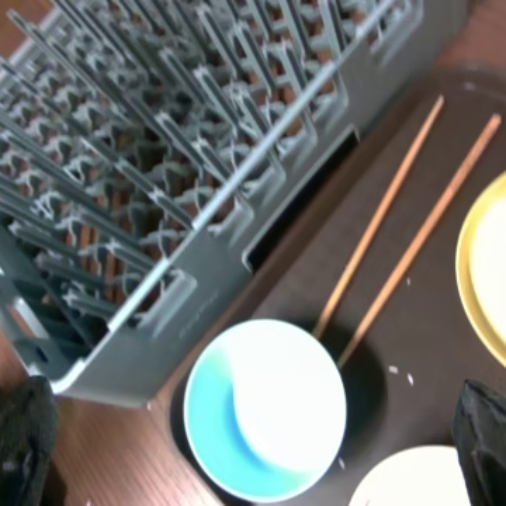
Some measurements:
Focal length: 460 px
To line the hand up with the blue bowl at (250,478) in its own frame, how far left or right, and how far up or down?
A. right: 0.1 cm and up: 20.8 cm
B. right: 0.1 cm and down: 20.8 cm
B
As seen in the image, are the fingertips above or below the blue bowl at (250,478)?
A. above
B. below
A
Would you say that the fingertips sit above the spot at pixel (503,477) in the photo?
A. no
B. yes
B
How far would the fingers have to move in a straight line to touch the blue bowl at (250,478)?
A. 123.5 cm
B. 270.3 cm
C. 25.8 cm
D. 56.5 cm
C
